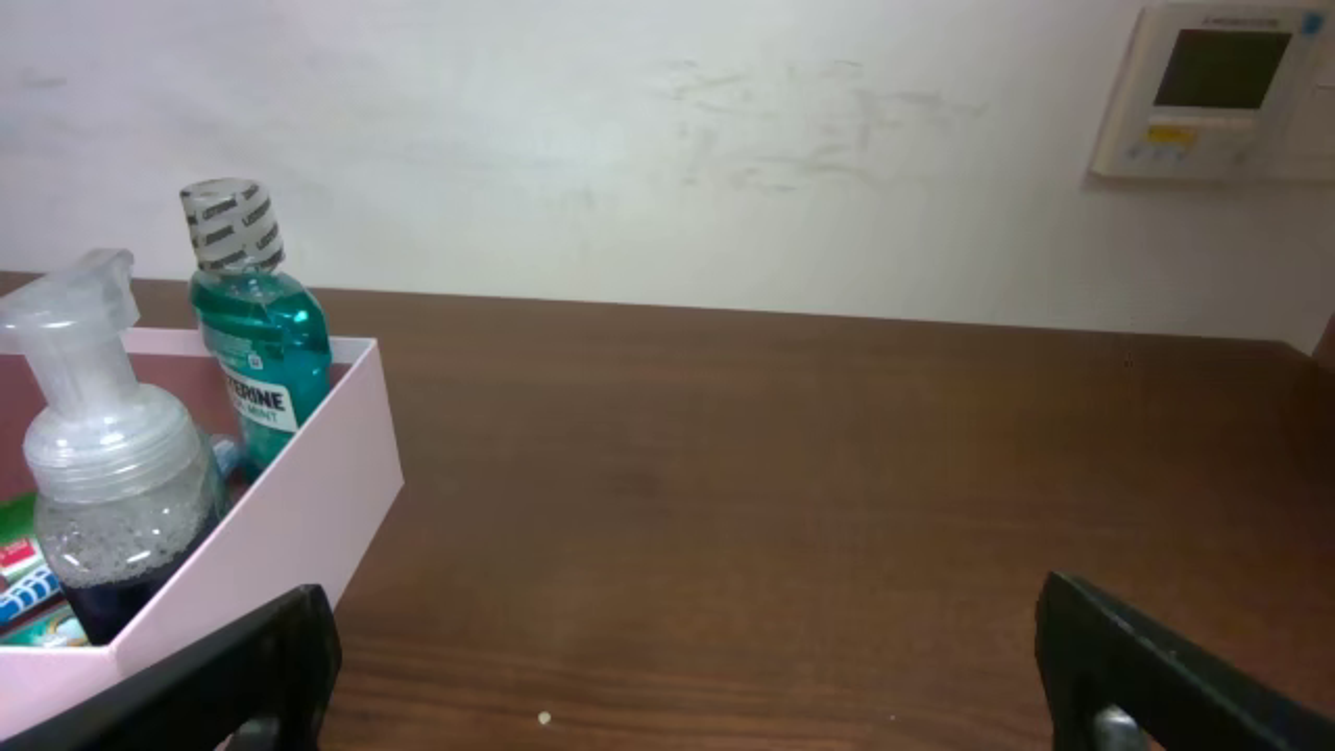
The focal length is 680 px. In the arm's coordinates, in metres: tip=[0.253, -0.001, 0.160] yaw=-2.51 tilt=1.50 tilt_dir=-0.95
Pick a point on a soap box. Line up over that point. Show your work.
Soap box: at (288, 541)
Where the gripper would land: below the image
Offset right in the image: about -0.144 m
Offset up in the image: about 0.136 m
Image right, in the arm's axes = (cos(yaw), sin(yaw)) = (cos(-2.51), sin(-2.51)) = (-0.807, -0.590)
Image up, in the arm's axes = (-sin(yaw), cos(yaw)) = (0.590, -0.807)
Move = offset right * image right + offset up * image up = -0.144 * (-0.807, -0.590) + 0.136 * (0.590, -0.807) = (0.196, -0.025) m
New position = tip + move = (0.253, -0.001) + (0.196, -0.025) = (0.449, -0.026) m
Distance to move = sqrt(0.196^2 + (-0.025)^2) = 0.198 m
Lined up before the move (within 0.02 m)? 0.198 >= 0.02, so no
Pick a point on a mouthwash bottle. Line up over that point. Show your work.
Mouthwash bottle: at (261, 316)
Where the gripper would land: below the image
Offset right in the image: about -0.173 m
Offset up in the image: about 0.204 m
Image right, in the arm's axes = (cos(yaw), sin(yaw)) = (cos(-2.51), sin(-2.51)) = (-0.807, -0.590)
Image up, in the arm's axes = (-sin(yaw), cos(yaw)) = (0.590, -0.807)
Move = offset right * image right + offset up * image up = -0.173 * (-0.807, -0.590) + 0.204 * (0.590, -0.807) = (0.260, -0.063) m
New position = tip + move = (0.253, -0.001) + (0.260, -0.063) = (0.513, -0.064) m
Distance to move = sqrt(0.260^2 + (-0.063)^2) = 0.268 m
Lined up before the move (within 0.02 m)? 0.268 >= 0.02, so no
